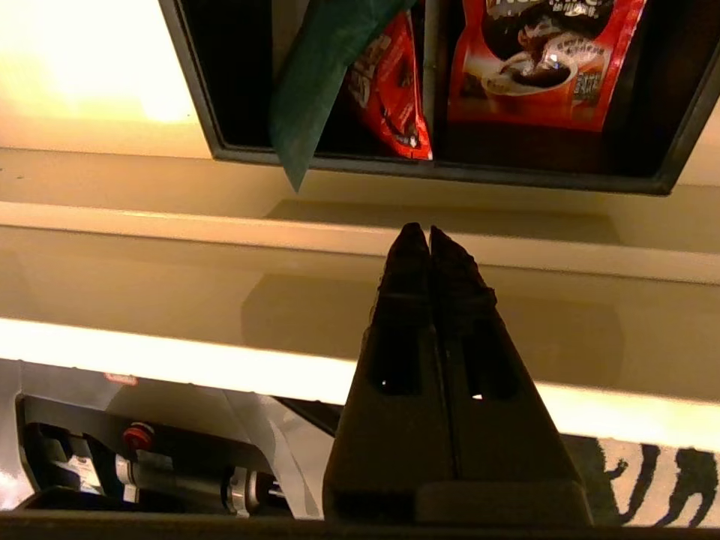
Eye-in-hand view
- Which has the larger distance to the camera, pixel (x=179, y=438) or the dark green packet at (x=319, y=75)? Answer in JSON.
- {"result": "pixel (x=179, y=438)"}
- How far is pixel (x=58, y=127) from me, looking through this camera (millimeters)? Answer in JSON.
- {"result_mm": 240}
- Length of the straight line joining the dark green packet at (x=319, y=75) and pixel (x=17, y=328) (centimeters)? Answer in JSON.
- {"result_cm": 12.6}
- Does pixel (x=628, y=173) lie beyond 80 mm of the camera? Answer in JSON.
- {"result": true}
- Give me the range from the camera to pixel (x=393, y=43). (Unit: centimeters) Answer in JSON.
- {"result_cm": 15.0}
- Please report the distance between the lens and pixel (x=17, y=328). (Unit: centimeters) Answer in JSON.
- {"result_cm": 15.5}
